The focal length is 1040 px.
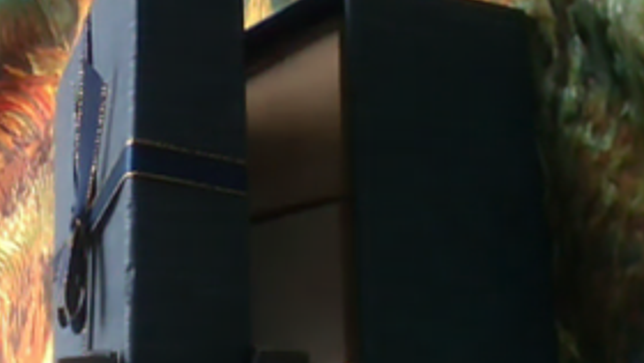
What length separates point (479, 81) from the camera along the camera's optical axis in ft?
1.074

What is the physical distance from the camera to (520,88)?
1.105 feet

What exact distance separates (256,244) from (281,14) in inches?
3.07

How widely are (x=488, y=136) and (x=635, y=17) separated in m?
0.055

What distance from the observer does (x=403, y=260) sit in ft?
0.977

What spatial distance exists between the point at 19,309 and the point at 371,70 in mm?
491

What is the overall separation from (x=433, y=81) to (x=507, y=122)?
0.030 meters

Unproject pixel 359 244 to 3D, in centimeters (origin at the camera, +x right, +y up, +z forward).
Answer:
(1.0, -1.7, 29.1)

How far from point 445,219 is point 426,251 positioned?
1.2cm

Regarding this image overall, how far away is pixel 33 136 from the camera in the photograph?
2.384ft

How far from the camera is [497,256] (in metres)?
0.319

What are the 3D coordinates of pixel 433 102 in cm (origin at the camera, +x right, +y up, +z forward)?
(3.3, 2.4, 31.5)

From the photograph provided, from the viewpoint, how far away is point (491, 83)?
0.330m

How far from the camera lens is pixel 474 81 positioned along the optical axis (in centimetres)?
32.6

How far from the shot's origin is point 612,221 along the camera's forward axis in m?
0.310

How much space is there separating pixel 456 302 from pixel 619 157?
0.063 metres

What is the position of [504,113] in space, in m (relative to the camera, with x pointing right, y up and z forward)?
(0.056, 0.021, 0.331)

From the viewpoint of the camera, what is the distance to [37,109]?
721 millimetres
